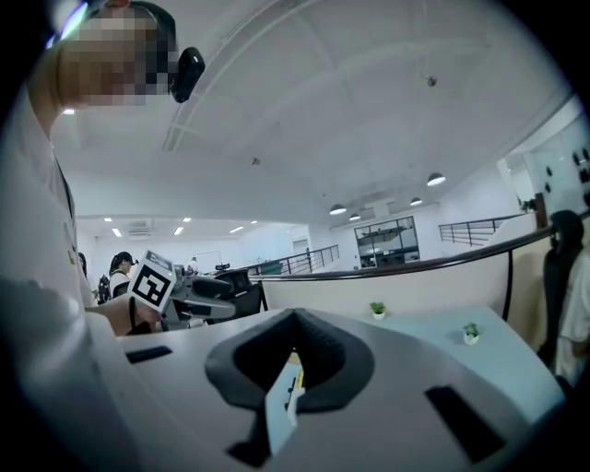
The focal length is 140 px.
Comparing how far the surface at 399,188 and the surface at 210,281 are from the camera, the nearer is the surface at 210,281.
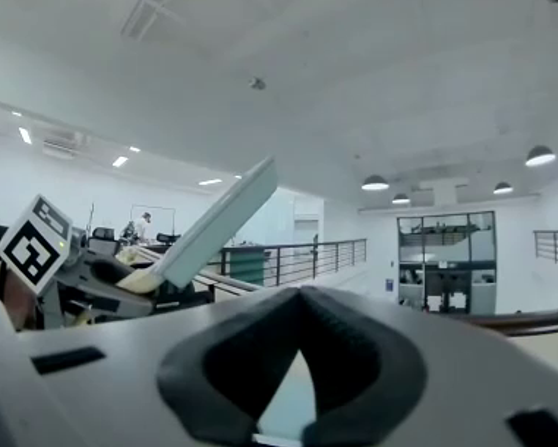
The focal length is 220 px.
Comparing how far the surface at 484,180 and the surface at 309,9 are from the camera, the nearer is the surface at 309,9.
